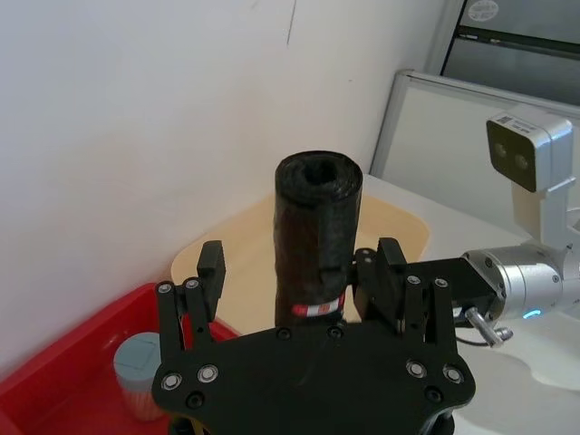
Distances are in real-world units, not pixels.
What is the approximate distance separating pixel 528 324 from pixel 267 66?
1.818ft

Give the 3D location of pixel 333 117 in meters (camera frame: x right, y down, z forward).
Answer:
(0.081, -0.182, 0.642)

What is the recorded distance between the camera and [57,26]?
0.791ft

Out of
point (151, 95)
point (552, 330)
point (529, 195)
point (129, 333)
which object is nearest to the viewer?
point (529, 195)

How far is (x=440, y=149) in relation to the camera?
2.621ft

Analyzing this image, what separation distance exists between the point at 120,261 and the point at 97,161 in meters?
0.119

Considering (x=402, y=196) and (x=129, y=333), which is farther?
(x=402, y=196)

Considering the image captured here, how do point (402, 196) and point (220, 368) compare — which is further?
point (402, 196)

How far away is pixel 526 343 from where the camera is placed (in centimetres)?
52.7

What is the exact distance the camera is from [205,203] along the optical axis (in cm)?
46.1

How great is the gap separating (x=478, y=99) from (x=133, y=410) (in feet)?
2.573

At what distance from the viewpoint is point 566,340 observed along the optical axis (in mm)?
545

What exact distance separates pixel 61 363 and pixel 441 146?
0.782 m

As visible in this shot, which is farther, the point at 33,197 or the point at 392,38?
the point at 392,38

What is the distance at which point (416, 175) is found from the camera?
85.0cm

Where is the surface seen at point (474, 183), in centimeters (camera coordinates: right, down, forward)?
(41.4, -7.8, 79.2)

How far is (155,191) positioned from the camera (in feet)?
1.252

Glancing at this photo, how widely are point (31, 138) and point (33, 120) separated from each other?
0.53 inches

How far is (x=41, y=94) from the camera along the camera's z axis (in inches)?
9.87

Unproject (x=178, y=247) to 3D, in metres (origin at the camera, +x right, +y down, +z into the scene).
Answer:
(-0.140, 0.037, 0.452)

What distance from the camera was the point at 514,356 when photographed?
503 mm

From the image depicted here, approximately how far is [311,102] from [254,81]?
0.151 metres

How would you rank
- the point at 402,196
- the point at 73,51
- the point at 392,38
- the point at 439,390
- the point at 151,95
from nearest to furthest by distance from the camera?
the point at 439,390 < the point at 73,51 < the point at 151,95 < the point at 392,38 < the point at 402,196
